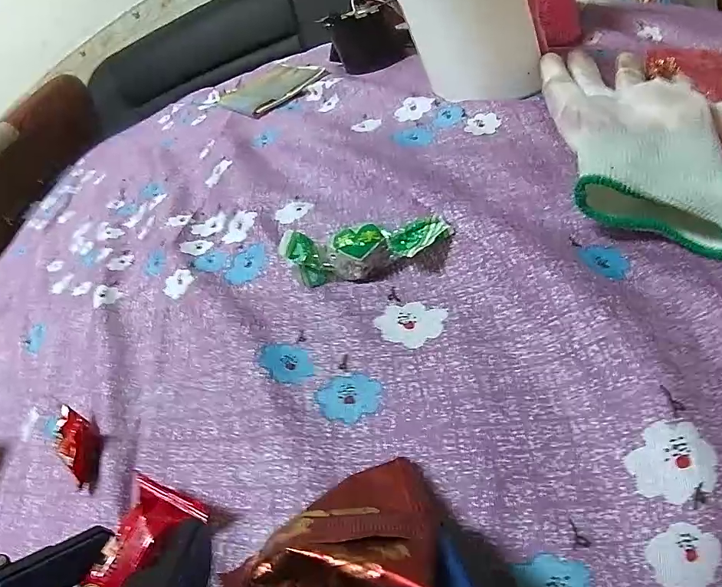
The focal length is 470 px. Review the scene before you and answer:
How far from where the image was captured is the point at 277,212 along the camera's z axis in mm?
252

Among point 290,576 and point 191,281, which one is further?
point 191,281

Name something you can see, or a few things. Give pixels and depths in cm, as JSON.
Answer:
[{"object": "dark red foil pouch", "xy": [349, 552], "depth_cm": 9.6}]

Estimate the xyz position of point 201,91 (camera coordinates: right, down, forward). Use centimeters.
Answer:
(-19.4, -27.1, 54.7)

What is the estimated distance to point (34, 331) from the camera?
291 millimetres

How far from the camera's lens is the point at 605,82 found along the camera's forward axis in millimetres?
245

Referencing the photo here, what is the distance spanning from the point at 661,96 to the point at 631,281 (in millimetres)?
114

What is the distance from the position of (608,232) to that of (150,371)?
0.685ft

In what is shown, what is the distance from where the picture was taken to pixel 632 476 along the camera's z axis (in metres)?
0.107

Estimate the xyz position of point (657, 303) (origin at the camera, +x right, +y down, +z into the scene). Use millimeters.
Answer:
(103, -3, 142)

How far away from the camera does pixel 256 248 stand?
0.772 feet

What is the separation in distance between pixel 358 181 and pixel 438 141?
0.053 m

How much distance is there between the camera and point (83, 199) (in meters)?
0.472

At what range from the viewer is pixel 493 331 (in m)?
0.158

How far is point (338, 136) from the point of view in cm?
29.9

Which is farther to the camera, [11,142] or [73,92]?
[73,92]

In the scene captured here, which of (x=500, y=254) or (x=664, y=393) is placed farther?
(x=500, y=254)

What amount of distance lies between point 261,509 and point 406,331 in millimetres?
81
